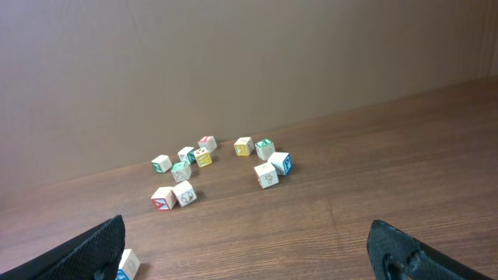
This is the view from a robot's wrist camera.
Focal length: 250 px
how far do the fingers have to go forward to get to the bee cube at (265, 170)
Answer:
The bee cube at (265, 170): 293 mm.
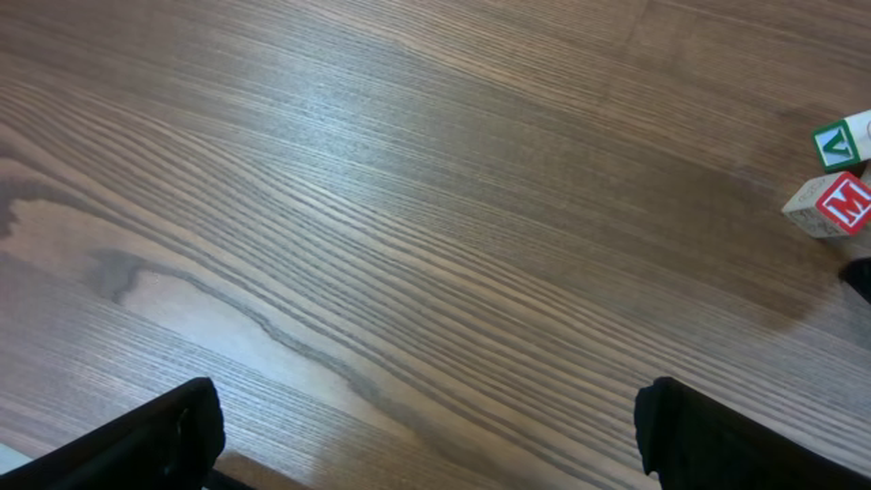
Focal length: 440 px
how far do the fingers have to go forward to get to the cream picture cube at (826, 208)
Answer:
The cream picture cube at (826, 208): 187 mm.
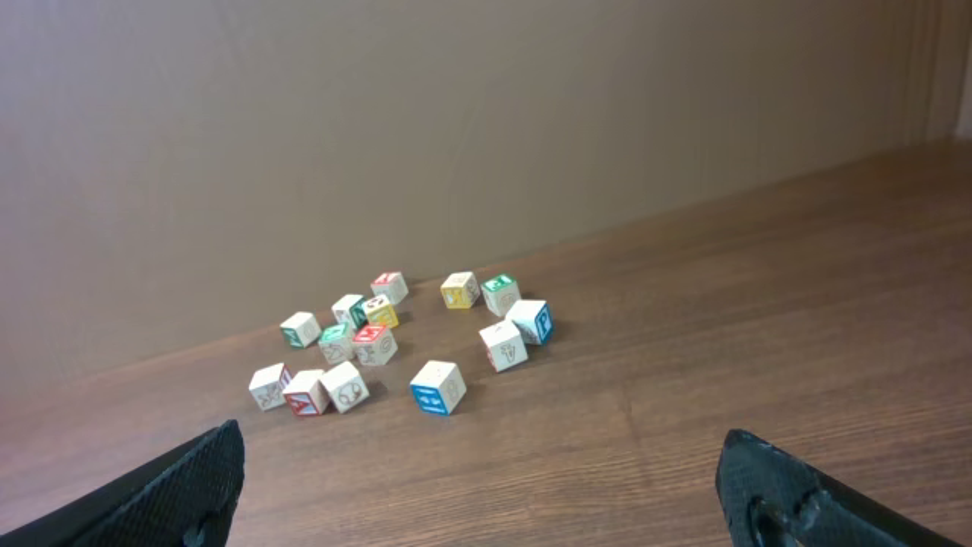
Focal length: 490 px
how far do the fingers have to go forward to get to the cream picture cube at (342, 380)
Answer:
The cream picture cube at (342, 380): 285 mm.
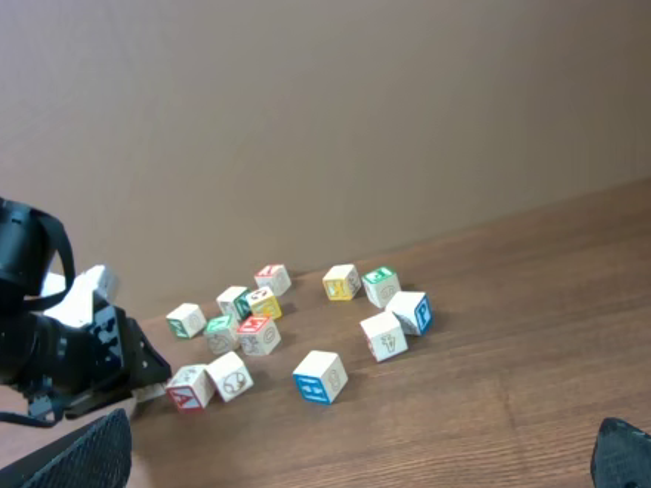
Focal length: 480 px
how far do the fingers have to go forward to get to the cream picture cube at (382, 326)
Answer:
The cream picture cube at (382, 326): 291 mm.
